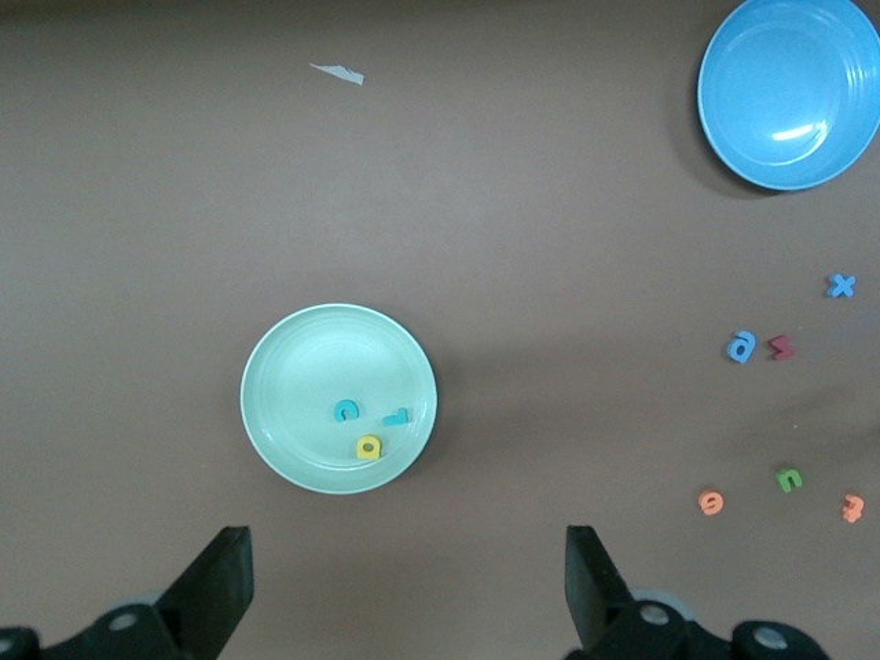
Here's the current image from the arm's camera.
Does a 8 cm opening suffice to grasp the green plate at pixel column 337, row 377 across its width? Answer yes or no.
No.
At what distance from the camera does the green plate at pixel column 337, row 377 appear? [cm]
55.9 cm.
